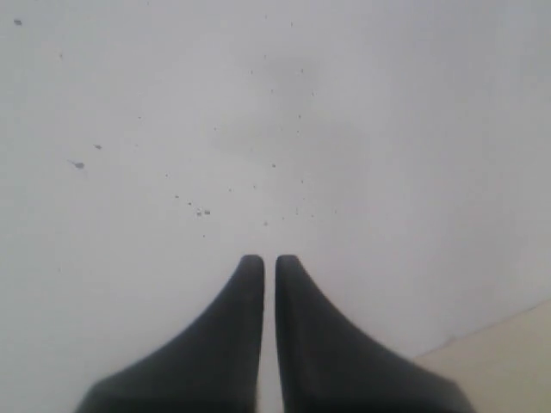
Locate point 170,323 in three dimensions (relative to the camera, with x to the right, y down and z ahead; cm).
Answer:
(-12.4, 16.2, 50.9)

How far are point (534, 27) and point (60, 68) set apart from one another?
517 mm

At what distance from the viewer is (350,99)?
47.8 centimetres

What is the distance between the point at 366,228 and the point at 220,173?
202mm

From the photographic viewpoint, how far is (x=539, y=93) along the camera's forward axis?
0.534 metres

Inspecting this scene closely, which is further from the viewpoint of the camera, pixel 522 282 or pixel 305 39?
pixel 522 282

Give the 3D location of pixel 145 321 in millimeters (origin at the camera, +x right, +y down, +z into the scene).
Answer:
(-151, 157, 500)

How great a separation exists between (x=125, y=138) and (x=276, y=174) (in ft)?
0.546

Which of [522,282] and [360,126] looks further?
[522,282]

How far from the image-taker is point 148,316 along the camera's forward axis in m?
0.499

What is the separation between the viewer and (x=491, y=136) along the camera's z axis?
0.540 m

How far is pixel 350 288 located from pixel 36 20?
1.509 ft

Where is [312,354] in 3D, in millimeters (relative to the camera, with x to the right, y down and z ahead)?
(6, 26, 66)

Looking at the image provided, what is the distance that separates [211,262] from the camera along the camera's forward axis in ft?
1.636

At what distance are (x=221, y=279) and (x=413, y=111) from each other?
0.303 m

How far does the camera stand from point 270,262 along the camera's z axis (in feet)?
1.707

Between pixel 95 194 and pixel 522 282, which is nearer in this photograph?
pixel 95 194

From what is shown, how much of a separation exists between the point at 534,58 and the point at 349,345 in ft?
1.859

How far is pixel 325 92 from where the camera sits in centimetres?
46.7

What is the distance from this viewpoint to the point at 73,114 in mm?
410

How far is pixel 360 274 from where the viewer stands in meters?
0.560
